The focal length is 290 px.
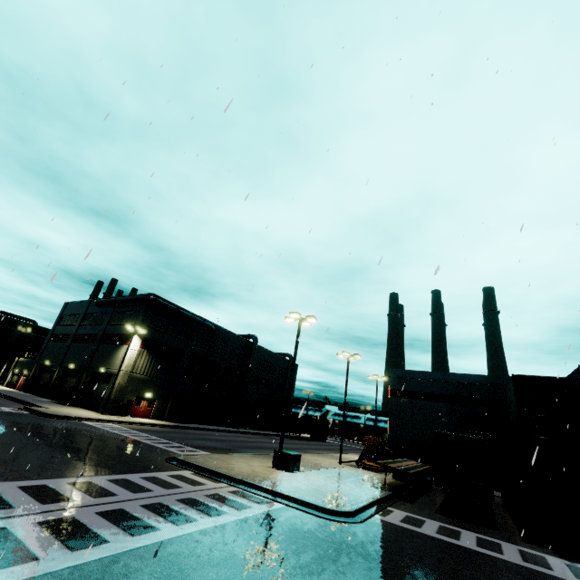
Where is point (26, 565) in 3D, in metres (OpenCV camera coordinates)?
(-4.86, 5.09, 5.35)

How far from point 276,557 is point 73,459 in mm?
10934

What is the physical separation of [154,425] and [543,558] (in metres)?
32.9

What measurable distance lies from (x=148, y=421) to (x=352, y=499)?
27.8 m

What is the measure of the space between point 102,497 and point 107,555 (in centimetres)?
383

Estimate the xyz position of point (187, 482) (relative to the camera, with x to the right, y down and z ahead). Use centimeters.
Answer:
(-448, 839, 1263)

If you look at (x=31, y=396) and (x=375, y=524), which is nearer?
(x=375, y=524)

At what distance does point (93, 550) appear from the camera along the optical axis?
245 inches

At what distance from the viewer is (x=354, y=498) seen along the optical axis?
45.7 ft

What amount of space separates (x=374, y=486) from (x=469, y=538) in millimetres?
7153

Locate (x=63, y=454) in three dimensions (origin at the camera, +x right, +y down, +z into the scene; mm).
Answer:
(-10611, 7719, 13609)

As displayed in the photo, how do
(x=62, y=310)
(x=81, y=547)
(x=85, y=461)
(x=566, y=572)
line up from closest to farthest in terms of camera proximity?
1. (x=81, y=547)
2. (x=566, y=572)
3. (x=85, y=461)
4. (x=62, y=310)

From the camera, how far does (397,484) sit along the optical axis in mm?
20688

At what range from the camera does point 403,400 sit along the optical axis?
35.5 m

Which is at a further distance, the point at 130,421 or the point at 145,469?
the point at 130,421

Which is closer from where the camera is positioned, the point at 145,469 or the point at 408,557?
the point at 408,557

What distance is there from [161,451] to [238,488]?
808cm

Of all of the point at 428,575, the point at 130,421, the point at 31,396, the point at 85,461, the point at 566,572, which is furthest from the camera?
the point at 31,396

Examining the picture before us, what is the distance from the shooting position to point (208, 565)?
21.2 feet

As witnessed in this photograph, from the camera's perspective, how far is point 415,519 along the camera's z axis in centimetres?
1327

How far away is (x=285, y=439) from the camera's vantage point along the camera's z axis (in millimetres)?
49000

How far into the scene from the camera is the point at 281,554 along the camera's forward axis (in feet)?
24.9

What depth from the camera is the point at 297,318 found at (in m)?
21.7
